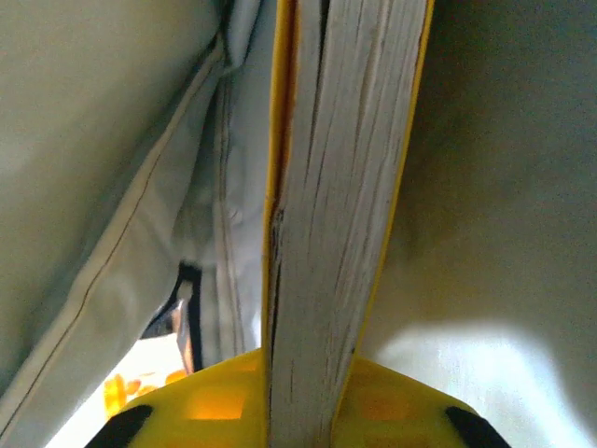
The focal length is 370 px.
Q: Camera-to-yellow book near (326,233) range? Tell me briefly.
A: It's about 60 mm away.
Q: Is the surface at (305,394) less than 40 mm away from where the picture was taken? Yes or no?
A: No
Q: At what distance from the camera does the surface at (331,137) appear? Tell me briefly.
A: That's 57 mm.
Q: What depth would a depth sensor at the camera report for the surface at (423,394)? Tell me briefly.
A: It's about 69 mm away.
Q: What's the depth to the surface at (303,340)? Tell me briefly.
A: Close to 63 mm.
